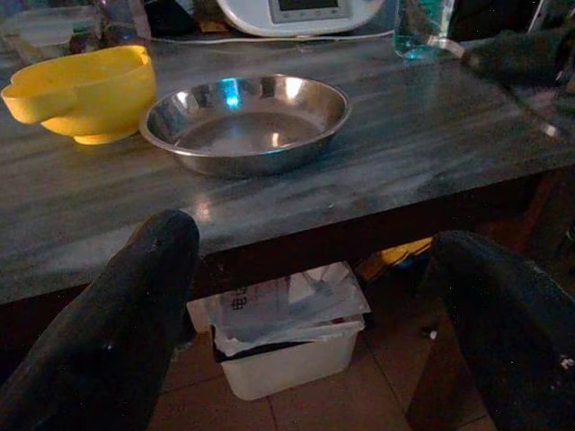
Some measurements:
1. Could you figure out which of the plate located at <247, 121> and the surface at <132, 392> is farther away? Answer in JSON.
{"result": "plate located at <247, 121>"}
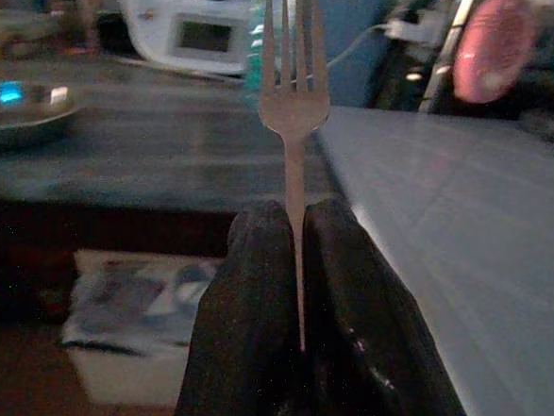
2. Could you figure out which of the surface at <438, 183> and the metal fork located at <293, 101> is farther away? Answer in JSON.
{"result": "surface at <438, 183>"}
